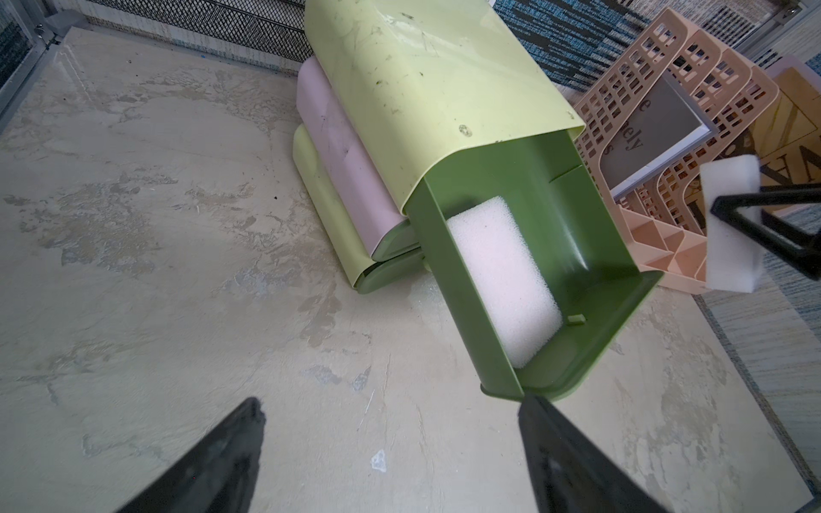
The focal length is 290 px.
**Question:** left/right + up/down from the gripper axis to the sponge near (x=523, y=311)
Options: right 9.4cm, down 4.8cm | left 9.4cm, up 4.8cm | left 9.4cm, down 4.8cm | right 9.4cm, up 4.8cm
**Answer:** right 9.4cm, down 4.8cm

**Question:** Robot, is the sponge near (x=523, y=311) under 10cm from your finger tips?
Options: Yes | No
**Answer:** No

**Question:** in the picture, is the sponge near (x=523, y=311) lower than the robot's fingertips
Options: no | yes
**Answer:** no

